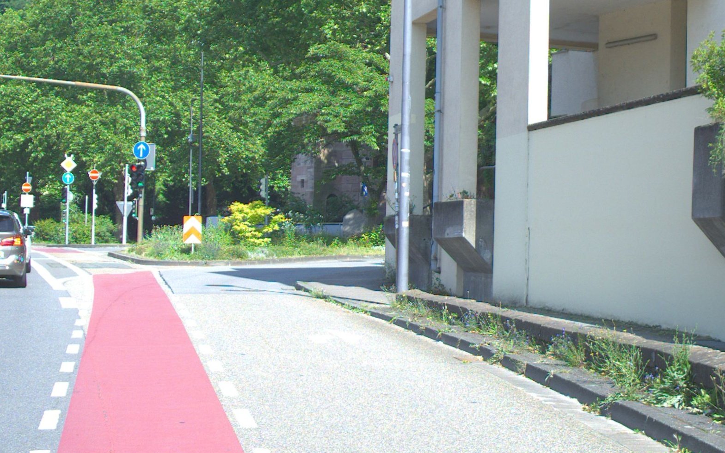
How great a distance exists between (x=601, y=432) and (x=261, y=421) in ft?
8.17

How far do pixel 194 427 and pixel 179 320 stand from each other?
10.5 meters

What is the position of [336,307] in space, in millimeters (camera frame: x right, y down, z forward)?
(-426, 1319, 25948)

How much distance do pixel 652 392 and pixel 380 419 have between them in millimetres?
2156

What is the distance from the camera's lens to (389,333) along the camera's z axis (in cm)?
2026

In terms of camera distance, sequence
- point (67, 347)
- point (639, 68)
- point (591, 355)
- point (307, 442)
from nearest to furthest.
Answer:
point (307, 442), point (591, 355), point (67, 347), point (639, 68)

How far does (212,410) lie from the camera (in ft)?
40.5

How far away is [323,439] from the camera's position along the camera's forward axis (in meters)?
10.9

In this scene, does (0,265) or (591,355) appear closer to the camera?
(591,355)

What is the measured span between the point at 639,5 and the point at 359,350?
13.6 meters

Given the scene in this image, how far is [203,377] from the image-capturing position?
582 inches

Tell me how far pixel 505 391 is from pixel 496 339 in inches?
181

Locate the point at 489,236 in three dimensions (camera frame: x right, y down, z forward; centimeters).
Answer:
(208, 16, 2588)

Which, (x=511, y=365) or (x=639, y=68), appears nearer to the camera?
(x=511, y=365)

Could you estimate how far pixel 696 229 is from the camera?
18871 mm

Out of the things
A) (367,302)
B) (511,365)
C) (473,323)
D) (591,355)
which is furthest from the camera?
(367,302)

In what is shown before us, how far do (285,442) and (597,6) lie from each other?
20.3 metres

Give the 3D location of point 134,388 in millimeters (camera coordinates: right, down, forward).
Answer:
(-1995, 1414, 13852)

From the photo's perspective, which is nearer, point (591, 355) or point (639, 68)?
point (591, 355)

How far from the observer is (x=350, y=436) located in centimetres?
1099

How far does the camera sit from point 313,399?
43.2 feet

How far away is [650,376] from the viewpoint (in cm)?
1278

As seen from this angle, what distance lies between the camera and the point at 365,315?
948 inches
